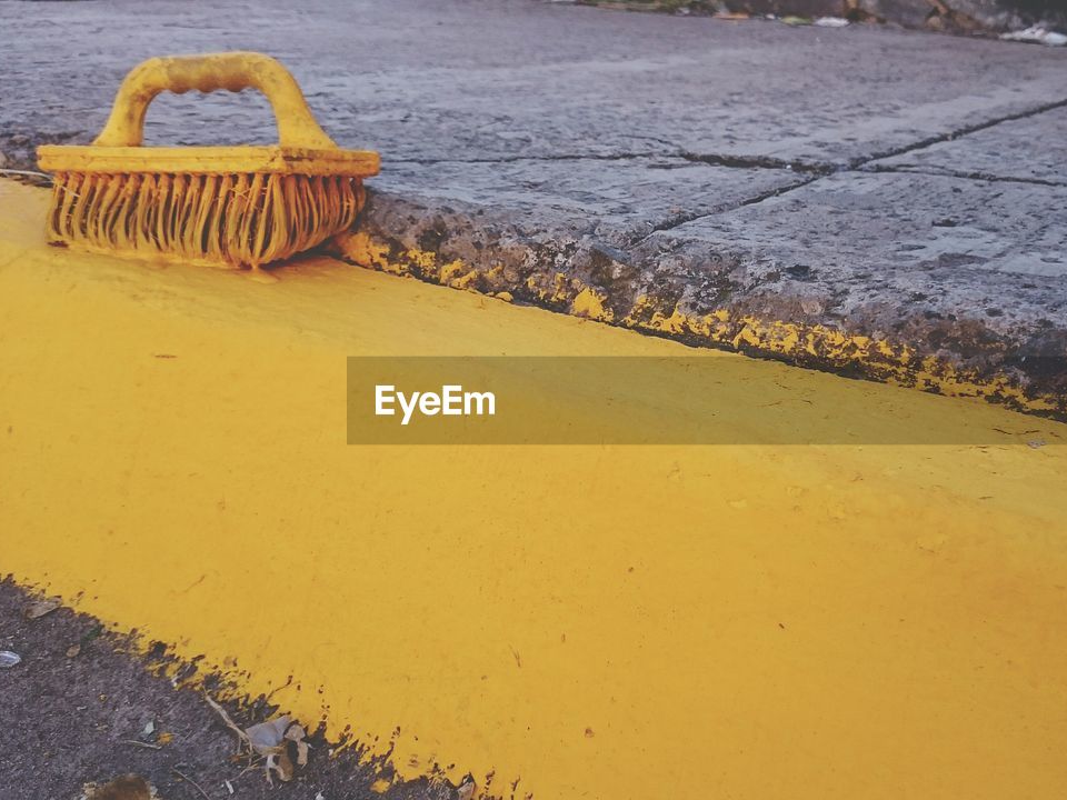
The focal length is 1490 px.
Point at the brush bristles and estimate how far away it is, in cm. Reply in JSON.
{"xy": [200, 212], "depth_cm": 78.6}
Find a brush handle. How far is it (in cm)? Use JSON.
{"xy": [212, 81], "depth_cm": 80.0}
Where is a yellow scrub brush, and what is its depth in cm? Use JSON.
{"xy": [205, 178], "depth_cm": 78.4}
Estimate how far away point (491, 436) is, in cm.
68.2
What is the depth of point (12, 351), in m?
0.804
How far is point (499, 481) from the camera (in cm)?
67.8
